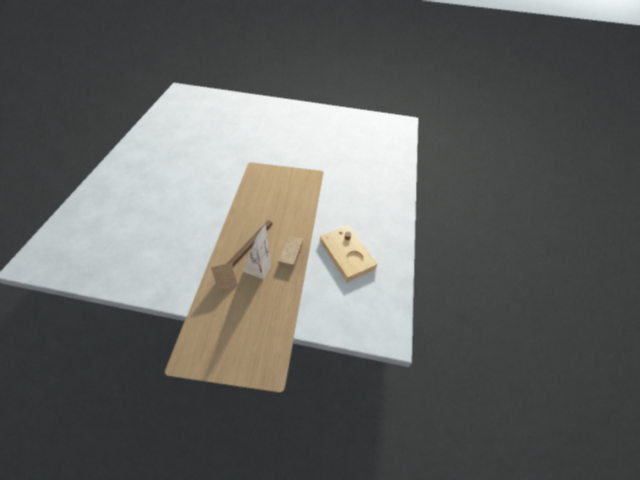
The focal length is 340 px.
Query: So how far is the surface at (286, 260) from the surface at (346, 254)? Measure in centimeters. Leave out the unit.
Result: 15.2
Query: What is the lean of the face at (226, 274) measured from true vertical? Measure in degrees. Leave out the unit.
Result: 22
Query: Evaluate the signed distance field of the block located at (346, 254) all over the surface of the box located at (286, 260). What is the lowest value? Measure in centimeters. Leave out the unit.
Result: 4.5
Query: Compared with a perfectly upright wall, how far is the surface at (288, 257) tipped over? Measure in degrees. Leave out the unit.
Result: 89
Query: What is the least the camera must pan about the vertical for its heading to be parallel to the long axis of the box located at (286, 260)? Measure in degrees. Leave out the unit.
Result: 12
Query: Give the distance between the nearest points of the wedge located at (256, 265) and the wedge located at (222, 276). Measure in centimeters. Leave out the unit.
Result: 2.2
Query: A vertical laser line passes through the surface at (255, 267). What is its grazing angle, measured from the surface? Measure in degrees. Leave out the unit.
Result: 0
